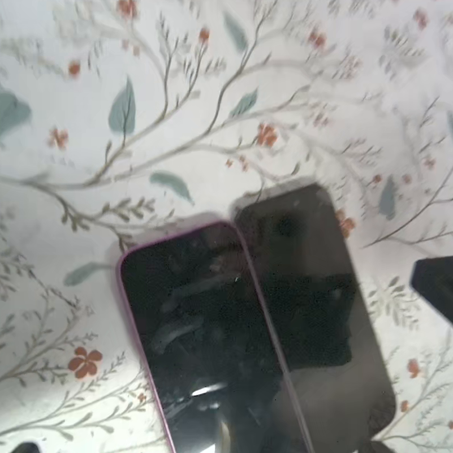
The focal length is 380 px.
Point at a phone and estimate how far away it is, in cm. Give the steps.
Location: (223, 390)
Endpoints: (160, 407), (284, 369)
Apparent size = √((284 − 160)² + (407 − 369)²) = 130 px
Actual size ≈ 6.9 cm
Distance from the camera = focal length × actual size ÷ apparent size = 380 × 6.9 ÷ 130 = 20.2 cm
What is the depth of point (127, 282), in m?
0.18
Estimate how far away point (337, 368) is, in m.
0.22
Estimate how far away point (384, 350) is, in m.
0.25
